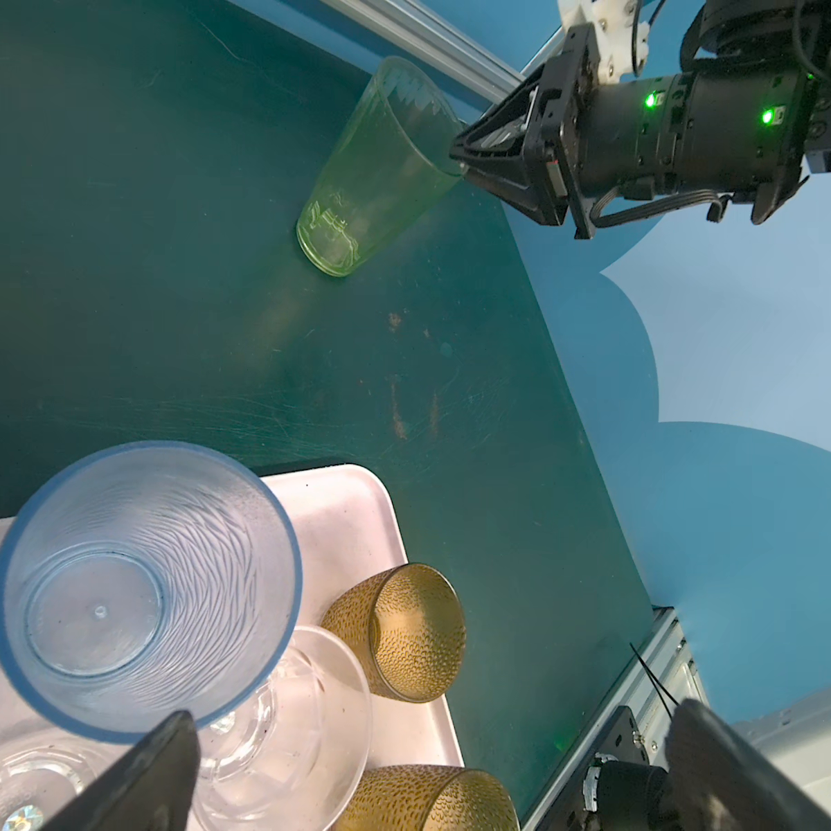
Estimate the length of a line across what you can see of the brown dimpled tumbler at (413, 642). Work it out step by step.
Actual size ≈ 7.6 cm
Endpoints: (366, 580), (448, 687)
Apparent size = √((448 − 366)² + (687 − 580)²) = 135 px
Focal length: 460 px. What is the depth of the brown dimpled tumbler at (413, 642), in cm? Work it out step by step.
Depth = focal length × actual size / apparent size = 460 × 7.6 / 135 = 25.9 cm
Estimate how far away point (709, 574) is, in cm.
62.6
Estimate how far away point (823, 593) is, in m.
0.552
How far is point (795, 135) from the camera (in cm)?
21.9
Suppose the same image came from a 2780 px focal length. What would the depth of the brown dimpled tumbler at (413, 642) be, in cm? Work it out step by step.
Depth = focal length × actual size / apparent size = 2780 × 7.6 / 135 = 156.5 cm
